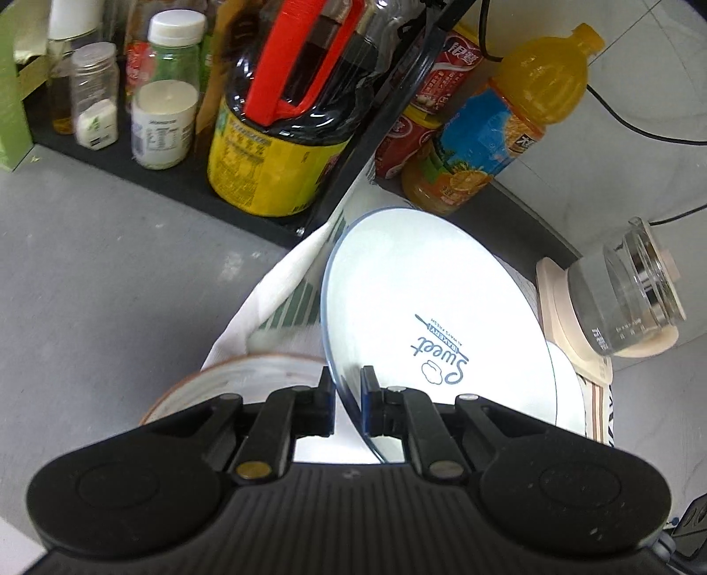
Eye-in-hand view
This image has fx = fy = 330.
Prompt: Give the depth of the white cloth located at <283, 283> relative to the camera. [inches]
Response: I'd say 8.5 in.

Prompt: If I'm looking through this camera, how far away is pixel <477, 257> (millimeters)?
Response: Estimated at 229 mm.

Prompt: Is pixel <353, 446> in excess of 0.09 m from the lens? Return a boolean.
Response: true

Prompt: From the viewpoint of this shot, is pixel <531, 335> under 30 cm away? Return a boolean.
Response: true

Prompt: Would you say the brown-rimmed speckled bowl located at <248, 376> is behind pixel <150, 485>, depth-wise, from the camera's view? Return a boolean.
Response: true

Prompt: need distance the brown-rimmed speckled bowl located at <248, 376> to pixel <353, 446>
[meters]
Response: ~0.081 m

